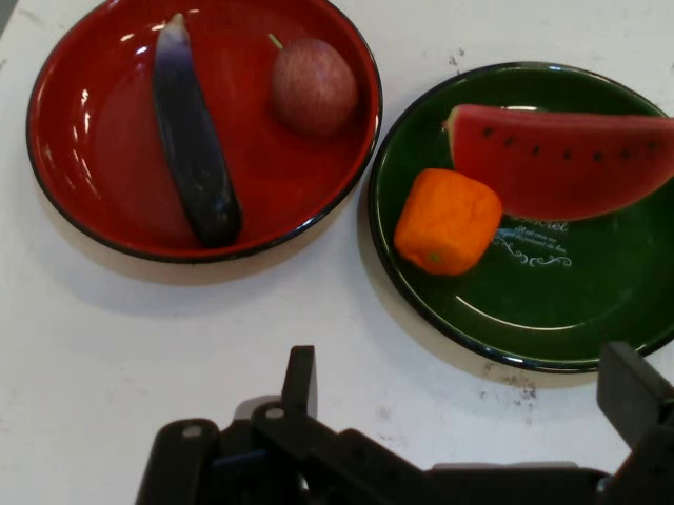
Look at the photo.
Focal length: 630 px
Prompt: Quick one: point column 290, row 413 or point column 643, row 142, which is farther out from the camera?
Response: point column 643, row 142

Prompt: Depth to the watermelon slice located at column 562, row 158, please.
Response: around 396 mm

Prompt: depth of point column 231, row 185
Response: around 418 mm

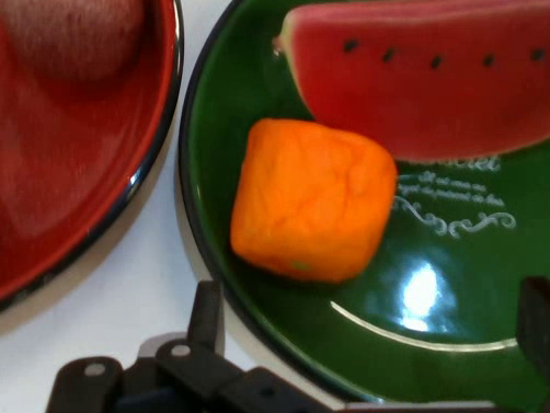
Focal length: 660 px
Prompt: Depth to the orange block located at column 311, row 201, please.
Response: around 234 mm

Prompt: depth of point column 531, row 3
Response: around 235 mm

